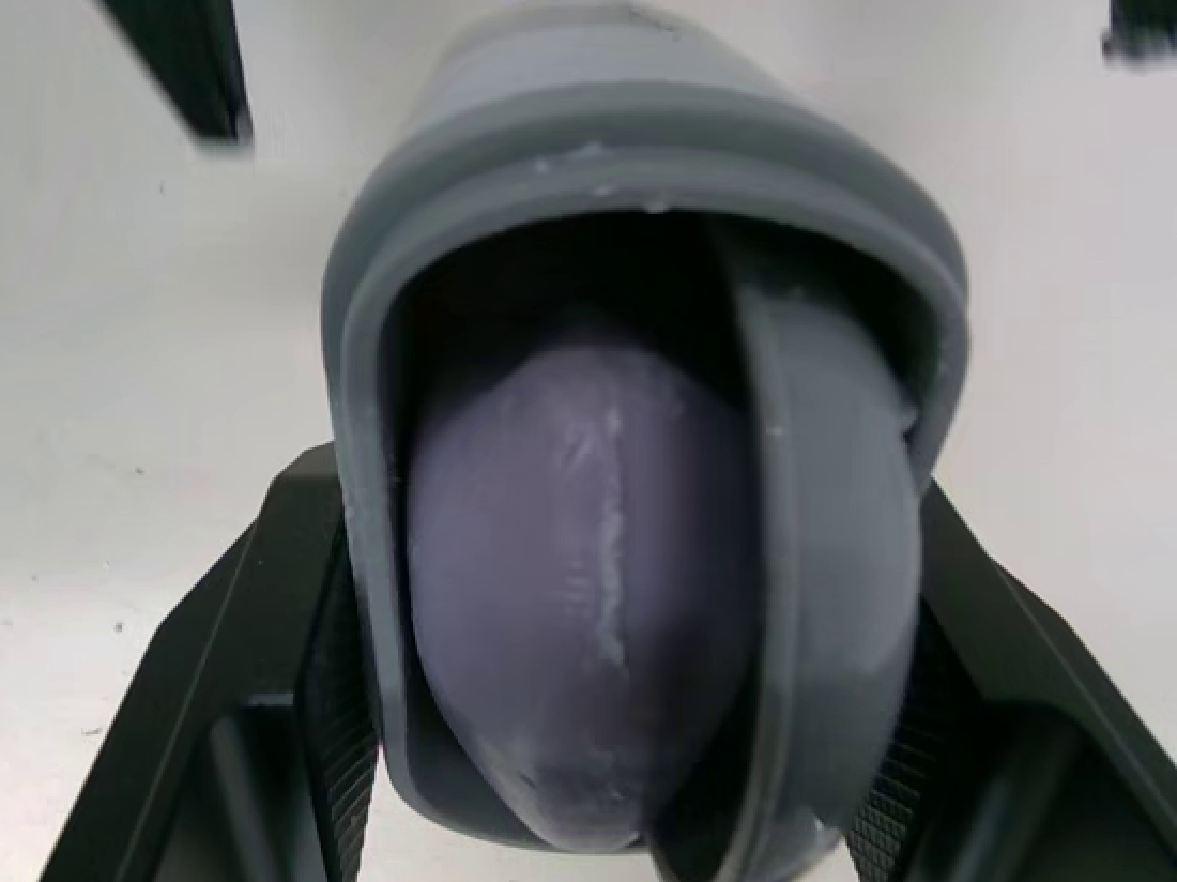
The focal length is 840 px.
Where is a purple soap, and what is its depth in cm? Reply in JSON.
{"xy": [585, 540], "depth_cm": 5.4}
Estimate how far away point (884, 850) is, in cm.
6.6
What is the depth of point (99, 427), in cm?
13.5
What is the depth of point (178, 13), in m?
0.068
